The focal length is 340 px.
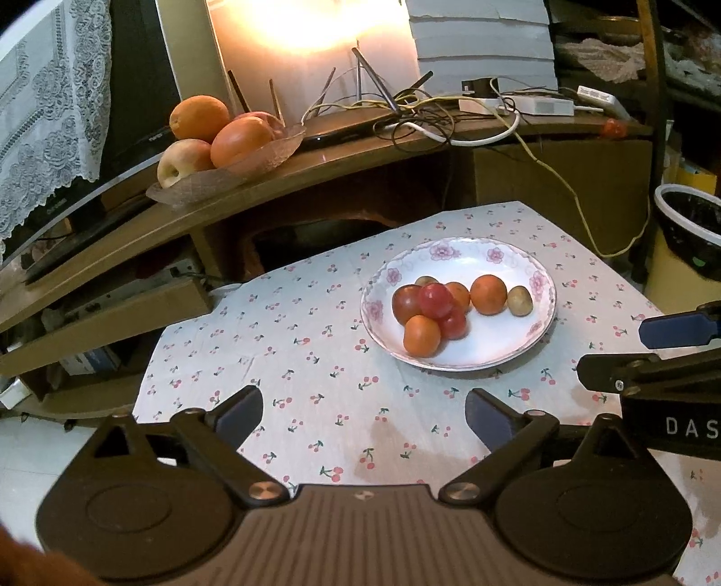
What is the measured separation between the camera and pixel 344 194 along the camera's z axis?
496 millimetres

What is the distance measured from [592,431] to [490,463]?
3.5 centimetres

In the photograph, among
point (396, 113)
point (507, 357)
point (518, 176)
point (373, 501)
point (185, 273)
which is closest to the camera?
point (373, 501)

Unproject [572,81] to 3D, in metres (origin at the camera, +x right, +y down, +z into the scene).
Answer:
(0.544, -0.598, 0.585)

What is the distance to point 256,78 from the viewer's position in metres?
0.599

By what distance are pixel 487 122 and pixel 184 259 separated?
19.75 inches

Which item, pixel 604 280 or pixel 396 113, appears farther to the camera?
pixel 396 113

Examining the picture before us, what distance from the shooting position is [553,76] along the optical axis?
0.612m

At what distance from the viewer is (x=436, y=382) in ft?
0.882

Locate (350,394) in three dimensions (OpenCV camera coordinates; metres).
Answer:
(-0.010, 0.070, 0.281)

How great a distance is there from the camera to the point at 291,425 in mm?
267

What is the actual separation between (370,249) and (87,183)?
59.7cm

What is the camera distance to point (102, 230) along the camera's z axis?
48.7 cm

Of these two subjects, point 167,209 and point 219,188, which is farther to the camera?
point 167,209

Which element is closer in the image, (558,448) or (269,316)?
(558,448)

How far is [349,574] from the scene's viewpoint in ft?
0.130

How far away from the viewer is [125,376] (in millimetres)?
577

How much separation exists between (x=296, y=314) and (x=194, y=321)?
0.162 m

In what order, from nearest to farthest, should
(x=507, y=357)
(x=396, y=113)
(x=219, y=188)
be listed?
(x=507, y=357), (x=219, y=188), (x=396, y=113)

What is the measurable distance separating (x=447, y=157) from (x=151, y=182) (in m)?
0.637

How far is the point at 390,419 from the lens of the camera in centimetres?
25.3

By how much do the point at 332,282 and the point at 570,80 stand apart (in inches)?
32.74

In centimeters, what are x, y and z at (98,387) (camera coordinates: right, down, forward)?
(-58.9, 16.8, 56.5)
